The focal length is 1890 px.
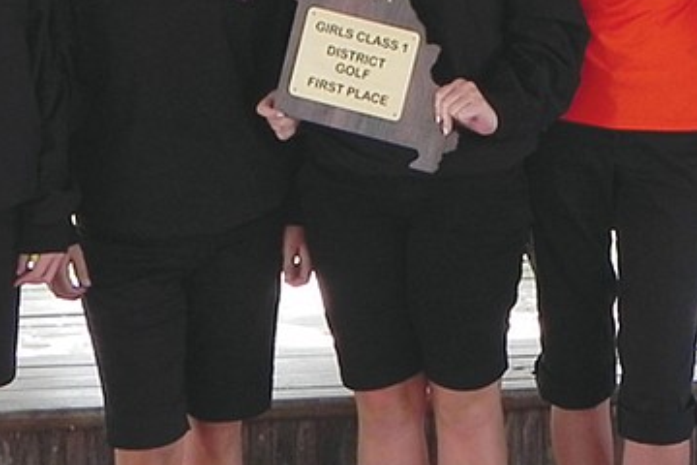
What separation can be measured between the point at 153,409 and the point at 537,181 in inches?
29.0

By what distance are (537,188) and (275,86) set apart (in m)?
0.47

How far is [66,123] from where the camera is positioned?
2.98m

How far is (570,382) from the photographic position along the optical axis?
3.27 metres

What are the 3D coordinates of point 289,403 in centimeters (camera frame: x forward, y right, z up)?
(358, -11, -32)

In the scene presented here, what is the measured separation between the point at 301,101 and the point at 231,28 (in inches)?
6.5

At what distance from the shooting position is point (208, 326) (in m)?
3.11

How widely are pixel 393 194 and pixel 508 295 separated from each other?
0.85 ft

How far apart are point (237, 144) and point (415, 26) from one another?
344 mm

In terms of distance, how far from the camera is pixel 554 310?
322 cm

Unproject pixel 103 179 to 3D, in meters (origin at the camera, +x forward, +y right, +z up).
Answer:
(3.03, -0.39, 0.09)

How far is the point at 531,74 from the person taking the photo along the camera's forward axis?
2.97 meters

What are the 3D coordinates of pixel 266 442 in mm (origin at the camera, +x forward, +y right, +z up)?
(3610, -156, -398)

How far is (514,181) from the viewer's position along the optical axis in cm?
309

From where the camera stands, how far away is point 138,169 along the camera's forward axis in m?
3.00

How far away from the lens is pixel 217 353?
3125mm

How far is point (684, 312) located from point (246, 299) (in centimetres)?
73

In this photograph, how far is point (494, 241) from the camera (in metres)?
3.07
